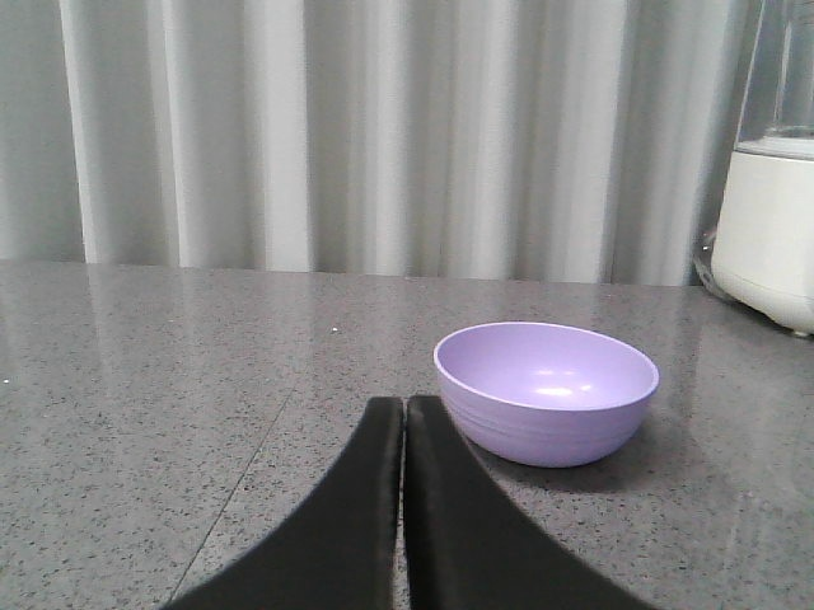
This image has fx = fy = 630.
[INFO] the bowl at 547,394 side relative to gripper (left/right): right
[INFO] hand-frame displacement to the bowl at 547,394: 10.0 cm to the right, then 15.7 cm down, then 27.8 cm forward
